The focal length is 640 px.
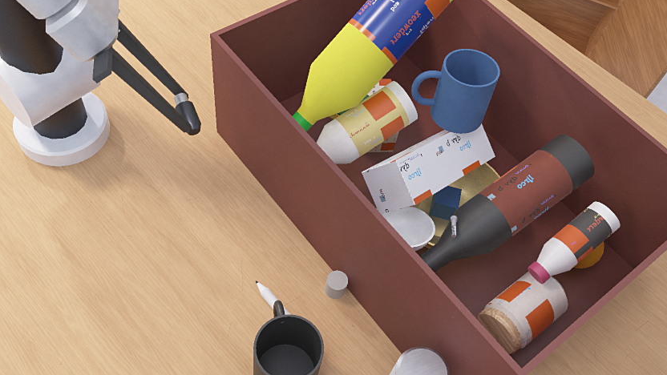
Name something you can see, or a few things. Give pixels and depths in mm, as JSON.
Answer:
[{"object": "mug", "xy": [287, 355], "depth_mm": 878}, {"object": "bottle", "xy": [575, 242], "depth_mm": 875}]

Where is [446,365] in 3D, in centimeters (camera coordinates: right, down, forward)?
(13.6, 21.5, 77.3)

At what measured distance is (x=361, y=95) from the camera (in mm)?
903

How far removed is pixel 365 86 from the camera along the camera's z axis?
0.895 metres

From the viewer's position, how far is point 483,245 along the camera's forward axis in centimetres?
87.1

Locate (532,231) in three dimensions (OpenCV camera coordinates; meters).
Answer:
(0.321, 0.070, 1.034)

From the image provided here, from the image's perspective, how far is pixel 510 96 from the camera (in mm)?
1051

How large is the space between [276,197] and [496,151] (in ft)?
1.307

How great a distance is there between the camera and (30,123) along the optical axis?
2.998 ft

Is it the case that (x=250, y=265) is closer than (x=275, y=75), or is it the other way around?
(x=250, y=265)

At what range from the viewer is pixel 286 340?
872 millimetres

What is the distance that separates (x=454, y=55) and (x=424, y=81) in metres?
0.288

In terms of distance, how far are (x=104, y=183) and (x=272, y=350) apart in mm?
378

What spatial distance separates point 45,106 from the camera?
0.902 metres

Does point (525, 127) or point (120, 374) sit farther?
point (525, 127)

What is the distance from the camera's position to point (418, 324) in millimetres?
810

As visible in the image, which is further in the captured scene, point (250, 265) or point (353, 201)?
point (250, 265)

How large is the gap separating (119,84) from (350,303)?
0.556m
